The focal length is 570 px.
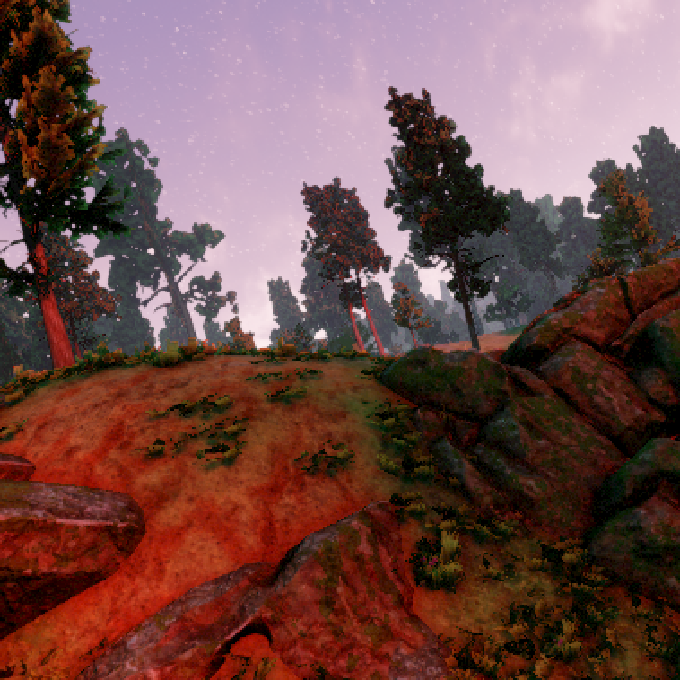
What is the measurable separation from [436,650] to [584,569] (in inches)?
96.1

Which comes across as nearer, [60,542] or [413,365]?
[60,542]

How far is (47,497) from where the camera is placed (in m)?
6.79

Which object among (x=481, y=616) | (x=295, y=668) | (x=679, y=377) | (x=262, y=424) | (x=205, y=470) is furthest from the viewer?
(x=679, y=377)

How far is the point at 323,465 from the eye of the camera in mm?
7995

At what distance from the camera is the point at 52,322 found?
14.4 metres

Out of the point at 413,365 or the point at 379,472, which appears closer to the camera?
the point at 379,472

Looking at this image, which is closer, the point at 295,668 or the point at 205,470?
the point at 295,668

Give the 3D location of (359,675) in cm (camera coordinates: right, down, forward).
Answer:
(21, 338, 554)

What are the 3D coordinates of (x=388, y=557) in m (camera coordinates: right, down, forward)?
(0.61, 2.62, 6.70)

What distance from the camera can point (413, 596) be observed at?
252 inches

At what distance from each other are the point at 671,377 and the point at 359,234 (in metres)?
65.4

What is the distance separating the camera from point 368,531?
6.81 meters

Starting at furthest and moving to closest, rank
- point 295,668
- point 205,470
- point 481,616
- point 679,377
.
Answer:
point 679,377, point 205,470, point 481,616, point 295,668

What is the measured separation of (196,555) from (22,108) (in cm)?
1160

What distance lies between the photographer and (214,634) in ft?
19.2

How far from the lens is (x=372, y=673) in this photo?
5.53 m

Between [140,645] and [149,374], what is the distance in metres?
5.32

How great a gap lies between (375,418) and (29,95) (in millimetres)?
11341

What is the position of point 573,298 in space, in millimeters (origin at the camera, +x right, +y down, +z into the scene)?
(5009, -860, 11835)

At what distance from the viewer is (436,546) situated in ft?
23.0

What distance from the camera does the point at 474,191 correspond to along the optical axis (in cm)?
4090

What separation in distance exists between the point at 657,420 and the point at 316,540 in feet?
21.8
